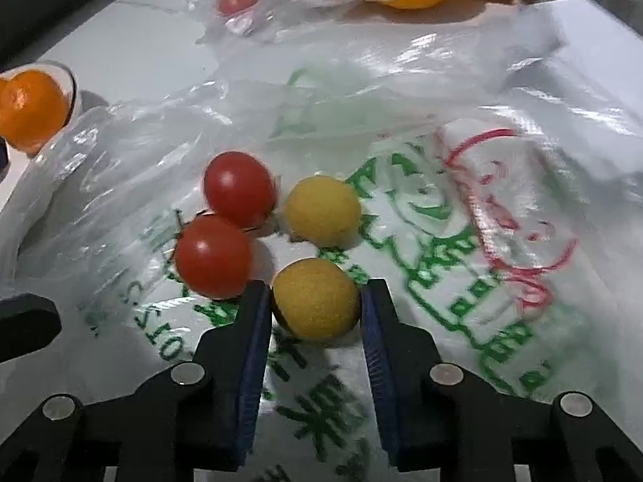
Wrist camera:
To grasp the red cherry tomato at (213, 250), the gripper must open about 2.6cm.
Between the red cherry tomato at (213, 250) and the big orange at (33, 104), the one lying at greater depth is the big orange.
